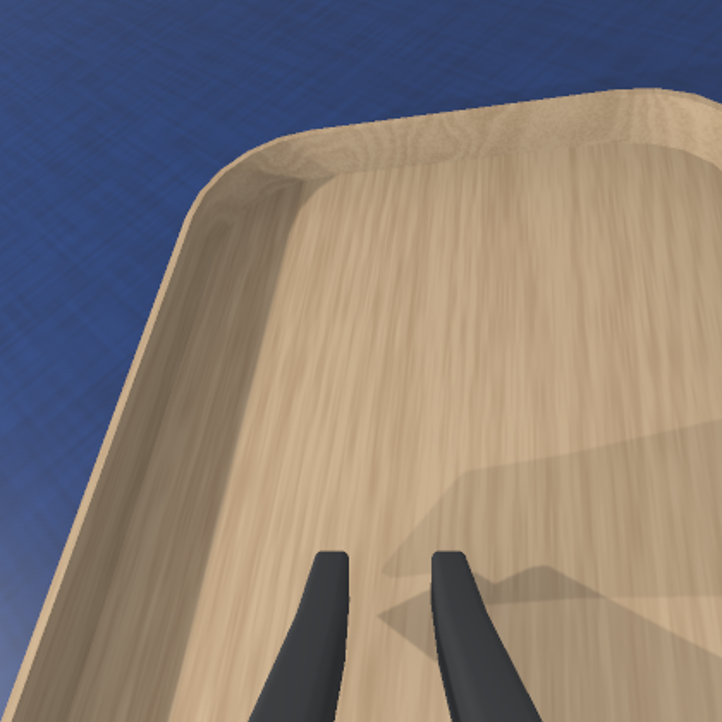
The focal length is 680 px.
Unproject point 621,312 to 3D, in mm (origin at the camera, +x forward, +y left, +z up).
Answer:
(201, -78, 15)

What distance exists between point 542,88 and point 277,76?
5.04 inches

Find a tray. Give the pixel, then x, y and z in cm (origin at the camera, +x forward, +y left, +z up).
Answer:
(499, 415), at (19.2, -4.0, -1.6)

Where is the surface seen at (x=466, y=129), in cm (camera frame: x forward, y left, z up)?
(24.7, -3.8, 8.3)

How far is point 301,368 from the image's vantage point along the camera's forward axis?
8.65 inches

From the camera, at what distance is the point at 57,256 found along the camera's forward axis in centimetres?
29.2

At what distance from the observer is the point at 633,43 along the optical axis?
27.8cm

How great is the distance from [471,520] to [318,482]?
0.046 meters

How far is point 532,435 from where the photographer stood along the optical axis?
0.609ft

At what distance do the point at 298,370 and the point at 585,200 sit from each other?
4.46 inches

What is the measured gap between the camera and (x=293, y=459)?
0.658 feet

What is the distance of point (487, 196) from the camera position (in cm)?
24.4

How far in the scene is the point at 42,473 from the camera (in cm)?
22.6

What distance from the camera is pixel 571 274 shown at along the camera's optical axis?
21.4 centimetres
